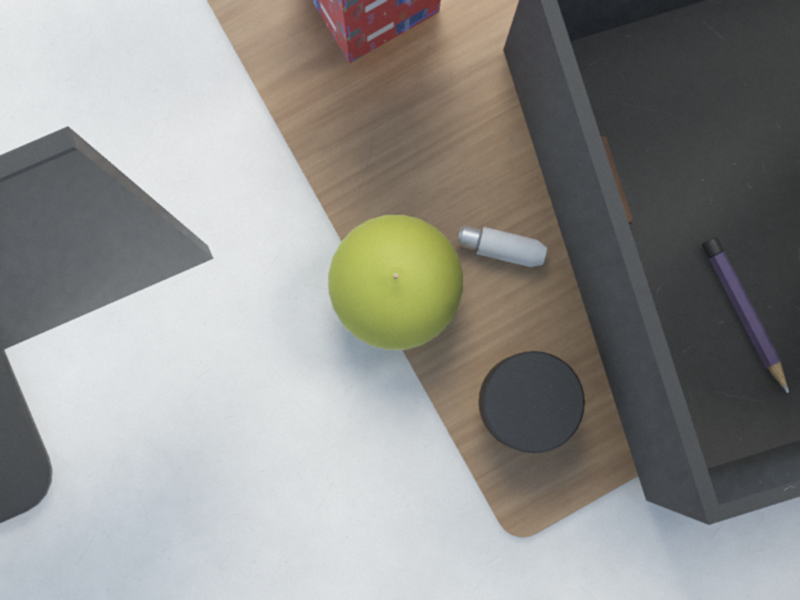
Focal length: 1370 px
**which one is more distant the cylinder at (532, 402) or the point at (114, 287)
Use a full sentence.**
Of the cylinder at (532, 402) and the point at (114, 287), the one sitting further away is the cylinder at (532, 402).

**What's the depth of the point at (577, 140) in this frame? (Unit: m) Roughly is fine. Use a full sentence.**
Looking through the camera, the point at (577, 140) is about 0.72 metres away.

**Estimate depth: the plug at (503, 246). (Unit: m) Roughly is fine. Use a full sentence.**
The depth at the plug at (503, 246) is 0.85 metres.

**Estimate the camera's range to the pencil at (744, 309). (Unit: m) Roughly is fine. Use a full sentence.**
Looking through the camera, the pencil at (744, 309) is about 0.85 metres away.

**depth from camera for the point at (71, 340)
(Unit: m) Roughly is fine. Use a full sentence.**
The distance from the camera to the point at (71, 340) is 0.86 metres.

